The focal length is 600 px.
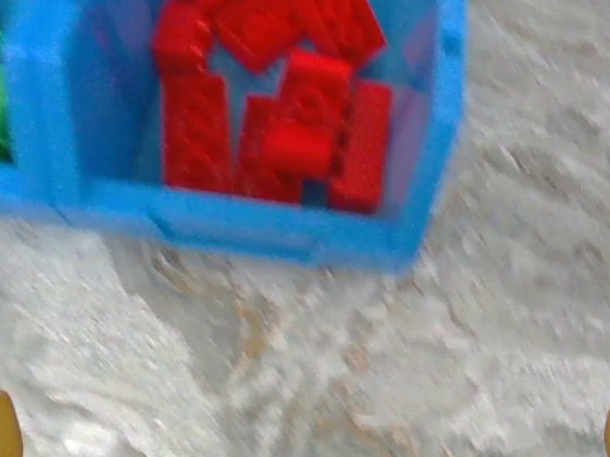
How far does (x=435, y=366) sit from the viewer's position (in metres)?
0.289

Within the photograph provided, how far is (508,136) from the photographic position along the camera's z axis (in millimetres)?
332

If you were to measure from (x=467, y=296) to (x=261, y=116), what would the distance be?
0.450ft

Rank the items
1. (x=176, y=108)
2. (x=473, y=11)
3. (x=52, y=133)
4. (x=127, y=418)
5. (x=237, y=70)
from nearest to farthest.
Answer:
(x=52, y=133) → (x=127, y=418) → (x=176, y=108) → (x=237, y=70) → (x=473, y=11)

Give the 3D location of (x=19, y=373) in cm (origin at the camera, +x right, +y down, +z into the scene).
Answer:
(-13.1, 6.6, 27.6)

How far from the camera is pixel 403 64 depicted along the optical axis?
0.930 feet

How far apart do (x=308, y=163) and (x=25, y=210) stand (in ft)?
0.419

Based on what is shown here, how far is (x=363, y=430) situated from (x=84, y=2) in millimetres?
216

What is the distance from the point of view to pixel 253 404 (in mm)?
278

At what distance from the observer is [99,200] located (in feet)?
0.807

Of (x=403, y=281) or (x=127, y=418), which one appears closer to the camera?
(x=127, y=418)

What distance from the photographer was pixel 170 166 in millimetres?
287

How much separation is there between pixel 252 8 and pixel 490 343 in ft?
0.700

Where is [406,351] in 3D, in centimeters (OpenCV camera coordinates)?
(4.9, 5.9, 29.1)

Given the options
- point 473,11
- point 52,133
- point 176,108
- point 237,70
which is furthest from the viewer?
point 473,11

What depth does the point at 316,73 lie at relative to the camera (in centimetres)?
28.1

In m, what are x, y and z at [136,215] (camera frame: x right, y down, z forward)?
(-0.069, -0.006, 0.246)

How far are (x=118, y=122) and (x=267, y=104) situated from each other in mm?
73

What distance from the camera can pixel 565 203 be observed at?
0.321 meters

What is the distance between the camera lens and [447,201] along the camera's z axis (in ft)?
1.039

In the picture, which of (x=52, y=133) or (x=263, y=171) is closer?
(x=52, y=133)
